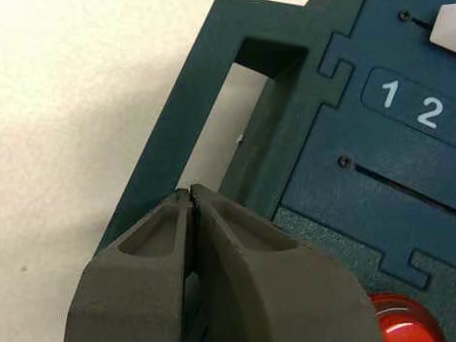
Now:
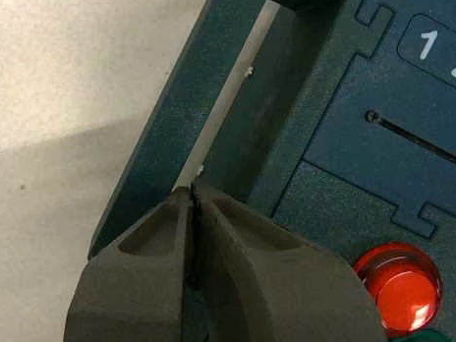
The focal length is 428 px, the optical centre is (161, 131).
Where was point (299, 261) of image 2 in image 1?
on the gripper
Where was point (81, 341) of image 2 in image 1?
on the gripper
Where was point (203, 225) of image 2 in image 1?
on the gripper
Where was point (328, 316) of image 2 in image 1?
on the gripper
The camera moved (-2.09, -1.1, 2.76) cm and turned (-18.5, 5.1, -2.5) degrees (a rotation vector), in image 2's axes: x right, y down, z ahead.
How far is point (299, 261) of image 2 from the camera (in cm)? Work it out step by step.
Same point in image 1: it moves with the camera, so can't triangulate
Depth by eye ≈ 8.3 cm
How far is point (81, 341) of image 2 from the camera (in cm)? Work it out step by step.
Same point in image 1: it moves with the camera, so can't triangulate
Depth by eye ≈ 6.9 cm
